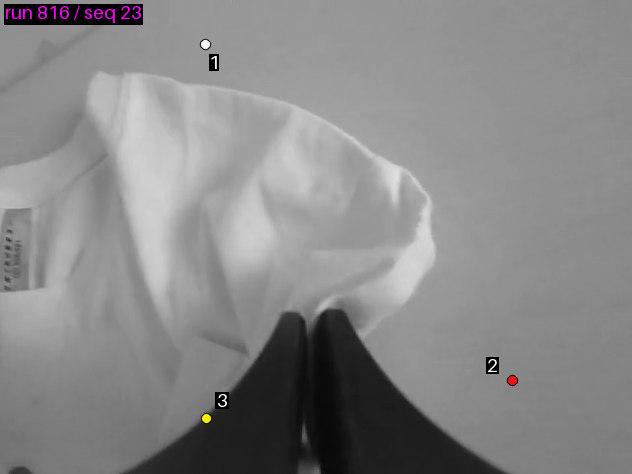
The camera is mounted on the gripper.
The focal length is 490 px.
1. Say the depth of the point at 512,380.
140 mm
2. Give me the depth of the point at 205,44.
227 mm
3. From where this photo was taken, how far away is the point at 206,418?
73 mm
